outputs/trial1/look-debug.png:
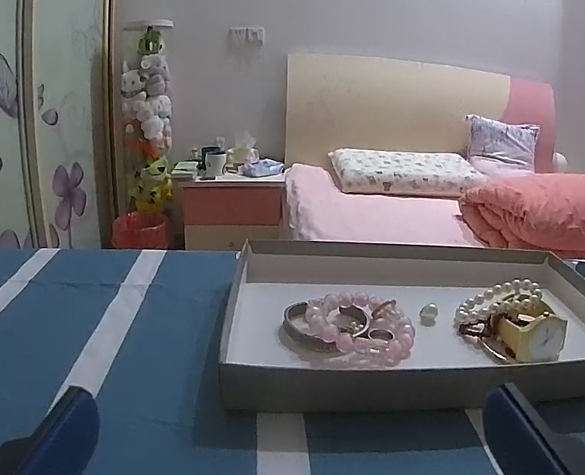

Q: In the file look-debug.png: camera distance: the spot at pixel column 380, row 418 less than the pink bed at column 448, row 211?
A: yes
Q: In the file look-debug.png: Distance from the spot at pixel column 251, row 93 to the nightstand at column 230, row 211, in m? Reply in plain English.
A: Looks like 0.63 metres.
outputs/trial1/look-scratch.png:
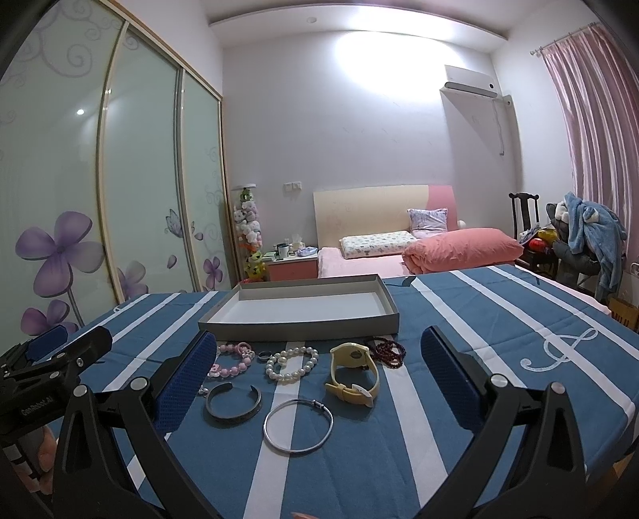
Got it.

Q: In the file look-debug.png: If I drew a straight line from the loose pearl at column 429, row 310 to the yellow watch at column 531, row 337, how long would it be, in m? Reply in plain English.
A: They're about 0.10 metres apart.
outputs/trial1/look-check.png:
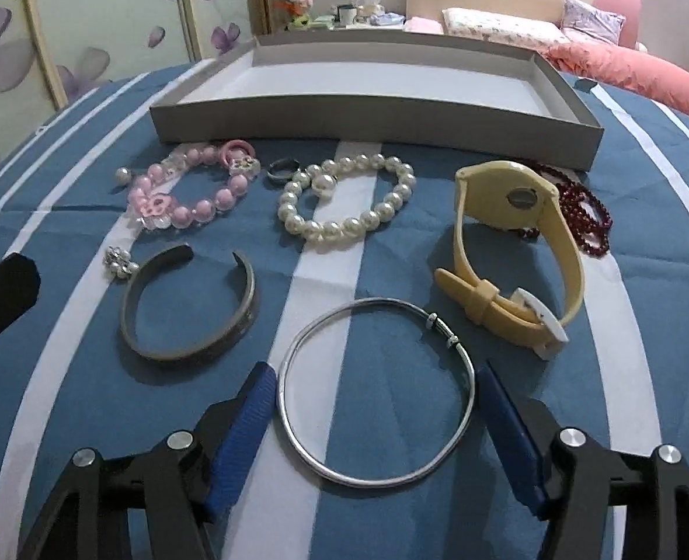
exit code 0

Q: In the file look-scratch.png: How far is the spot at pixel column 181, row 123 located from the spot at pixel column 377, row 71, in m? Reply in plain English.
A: 2.09 metres or so.
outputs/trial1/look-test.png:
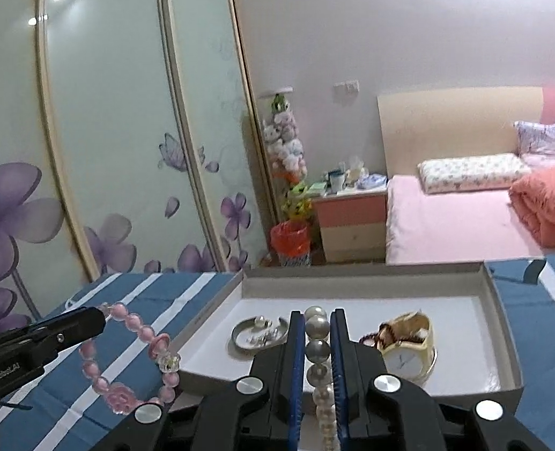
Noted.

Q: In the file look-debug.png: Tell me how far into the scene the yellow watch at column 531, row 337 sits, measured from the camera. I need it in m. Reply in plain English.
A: It's about 0.30 metres away.
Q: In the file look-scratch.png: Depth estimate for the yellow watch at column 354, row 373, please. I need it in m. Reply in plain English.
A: Approximately 0.28 metres.
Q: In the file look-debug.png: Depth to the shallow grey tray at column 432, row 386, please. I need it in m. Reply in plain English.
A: 0.26 metres.
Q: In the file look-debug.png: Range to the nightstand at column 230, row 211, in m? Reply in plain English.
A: Maybe 2.06 metres.
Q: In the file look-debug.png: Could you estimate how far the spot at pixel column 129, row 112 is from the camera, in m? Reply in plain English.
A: It's 2.03 metres away.
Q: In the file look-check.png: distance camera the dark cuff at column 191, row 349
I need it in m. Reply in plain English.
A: 0.13 metres from the camera.
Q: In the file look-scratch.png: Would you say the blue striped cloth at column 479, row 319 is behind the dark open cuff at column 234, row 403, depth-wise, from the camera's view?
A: yes
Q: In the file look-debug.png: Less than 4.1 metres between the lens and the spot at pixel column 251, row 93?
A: yes
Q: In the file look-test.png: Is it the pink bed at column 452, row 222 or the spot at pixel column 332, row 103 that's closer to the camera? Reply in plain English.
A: Pretty sure it's the pink bed at column 452, row 222.
